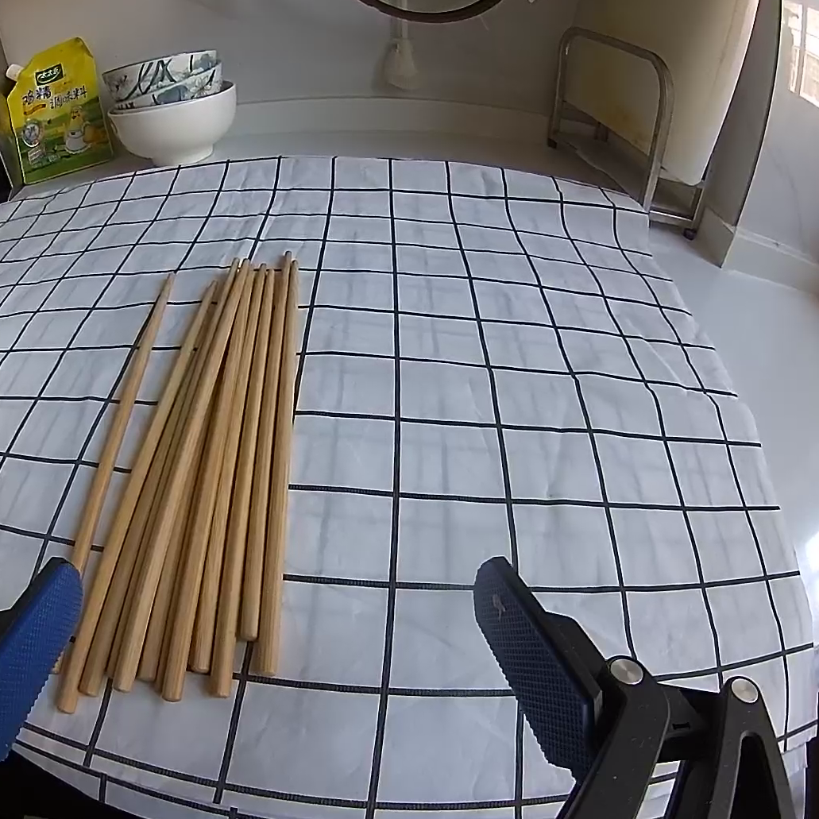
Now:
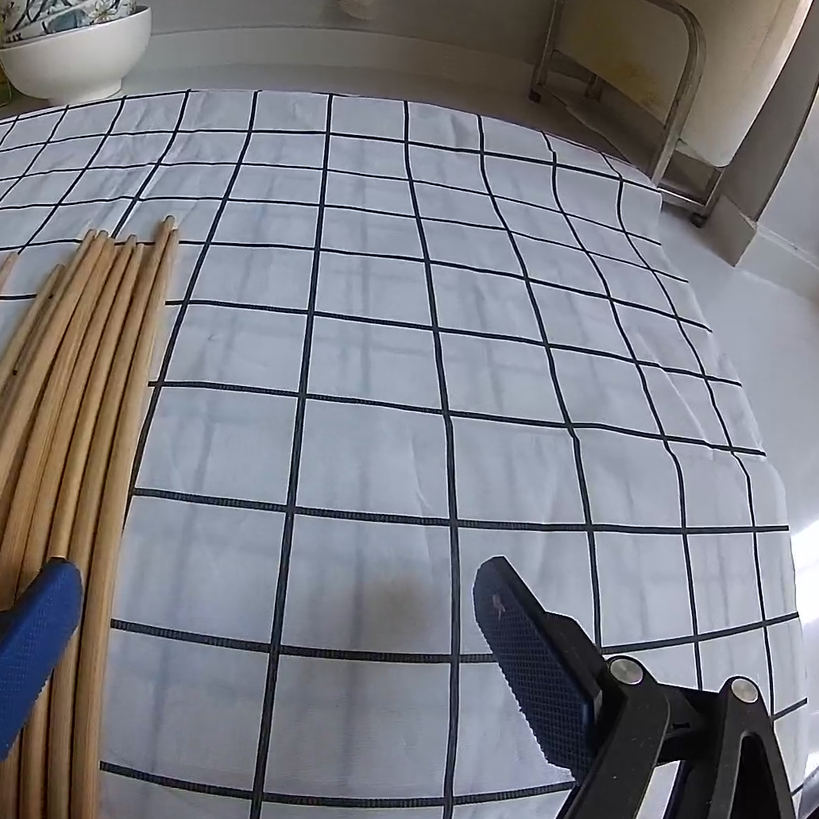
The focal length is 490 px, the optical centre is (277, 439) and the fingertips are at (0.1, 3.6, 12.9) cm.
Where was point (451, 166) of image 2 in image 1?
[484, 210]
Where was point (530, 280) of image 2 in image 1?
[543, 287]
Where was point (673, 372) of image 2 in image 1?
[655, 342]
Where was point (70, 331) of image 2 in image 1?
[237, 322]
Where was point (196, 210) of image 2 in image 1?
[305, 248]
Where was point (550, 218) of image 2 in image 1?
[560, 243]
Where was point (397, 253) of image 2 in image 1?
[449, 274]
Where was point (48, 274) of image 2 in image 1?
[206, 287]
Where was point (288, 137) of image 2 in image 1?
[362, 194]
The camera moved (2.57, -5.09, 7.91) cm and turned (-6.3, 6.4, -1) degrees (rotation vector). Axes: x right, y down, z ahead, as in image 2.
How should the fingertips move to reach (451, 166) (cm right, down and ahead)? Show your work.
In image 1: (484, 210)
Lens distortion: too large to triangulate
Estimated depth ~ 23.9 cm
Right of the camera ~ 10.1 cm
Down from the camera ~ -15.8 cm
Offset = (right, down, depth) - fingertips = (10.1, -15.8, 23.9) - (0.1, 3.6, 12.9) = (10.0, -19.4, 11.0) cm
Would closing now pinch that exact spot? no
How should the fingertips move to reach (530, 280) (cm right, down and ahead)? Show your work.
In image 1: (543, 287)
Lens distortion: too large to triangulate
Estimated depth ~ 18.9 cm
Right of the camera ~ 11.2 cm
Down from the camera ~ -7.1 cm
Offset = (right, down, depth) - fingertips = (11.2, -7.1, 18.9) - (0.1, 3.6, 12.9) = (11.1, -10.7, 6.0) cm
Would closing now pinch that exact spot? no
